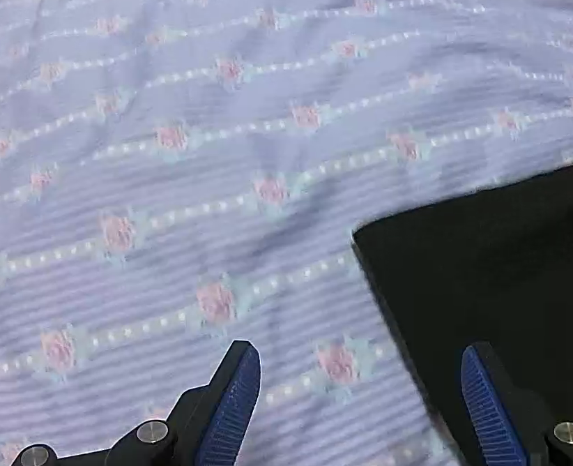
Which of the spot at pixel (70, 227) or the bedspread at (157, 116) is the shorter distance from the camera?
the spot at pixel (70, 227)

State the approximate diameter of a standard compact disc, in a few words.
About 12 centimetres

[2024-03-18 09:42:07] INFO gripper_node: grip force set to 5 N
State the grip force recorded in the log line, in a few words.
5 N

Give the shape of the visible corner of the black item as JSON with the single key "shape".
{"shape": "roughly right-angled corner"}

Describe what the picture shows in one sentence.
A gripper's two dark fingers reach over a pale lavender cloth with pink flowers and dotted lines, with a plain black item lying on the right.

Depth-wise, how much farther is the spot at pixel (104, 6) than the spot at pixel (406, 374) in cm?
around 14.3 centimeters

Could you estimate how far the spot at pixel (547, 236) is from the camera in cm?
around 21.8 centimeters

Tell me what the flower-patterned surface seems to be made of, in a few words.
Woven fabric, perhaps cotton

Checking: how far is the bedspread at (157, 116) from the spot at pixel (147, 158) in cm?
around 3.4 centimeters

